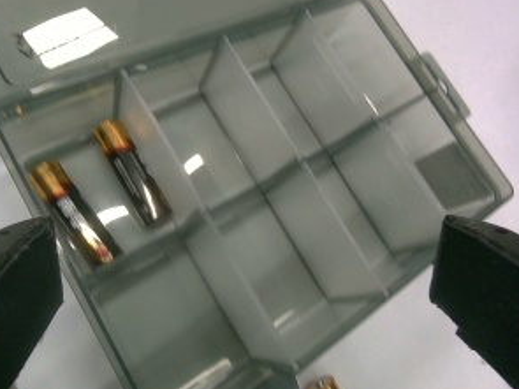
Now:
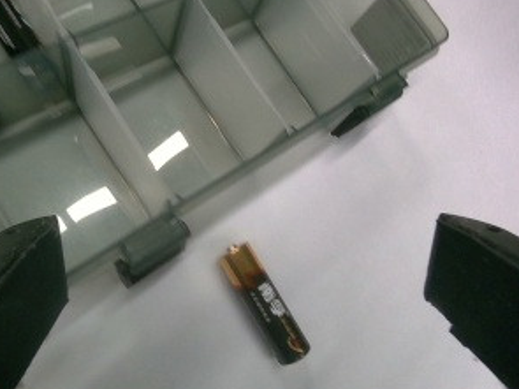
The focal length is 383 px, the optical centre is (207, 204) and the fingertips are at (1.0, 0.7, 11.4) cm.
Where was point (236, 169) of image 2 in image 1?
[335, 330]
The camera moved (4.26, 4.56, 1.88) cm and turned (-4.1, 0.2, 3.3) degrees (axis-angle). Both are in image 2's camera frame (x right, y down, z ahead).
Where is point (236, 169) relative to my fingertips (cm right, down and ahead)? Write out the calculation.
Same point in image 1: (335, 330)
Lens distortion: small
With the camera's turn undone = (335, 330) rotated by (4.1, -0.2, -3.3) degrees = (337, 293)
Disparity in y = 293 − 169 = 124 px
Pixels from centre = 293 − 204 = 89 px
Depth = (focal length × move down − pixels from centre × move ahead) ÷ disparity = (383 × 4.56 − 89 × 1.88) ÷ 124 = (1746.48 − 167.32) ÷ 124 = 1579.16 ÷ 124 = 12.7 cm
Right of the camera = (x − centre x) × depth ÷ focal length = (236 − 207) × 12.7 ÷ 383 = 1.0 cm
Down from the camera = (y − centre y) × depth ÷ focal length = (169 − 204) × 12.7 ÷ 383 = -1.2 cm
From the fingertips = (right, down, depth) − fingertips = (1.0, -1.2, 12.7) − (1.0, 0.7, 11.4) = (0.0, -1.9, 1.3) cm
Between the fingers? no
